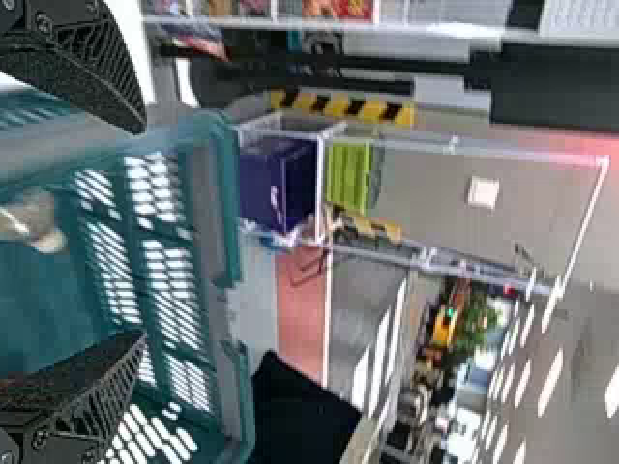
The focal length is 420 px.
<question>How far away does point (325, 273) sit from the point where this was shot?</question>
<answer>368.3cm</answer>
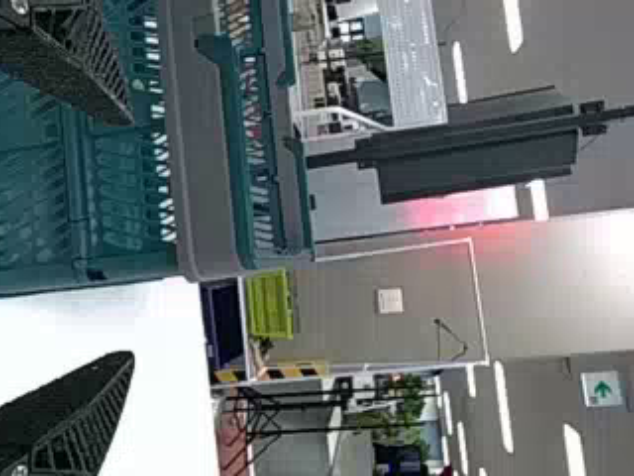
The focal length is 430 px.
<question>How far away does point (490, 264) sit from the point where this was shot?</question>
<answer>221.0cm</answer>
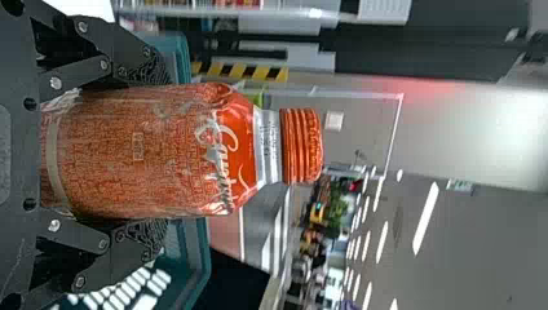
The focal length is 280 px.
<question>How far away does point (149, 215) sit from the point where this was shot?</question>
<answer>13.3cm</answer>
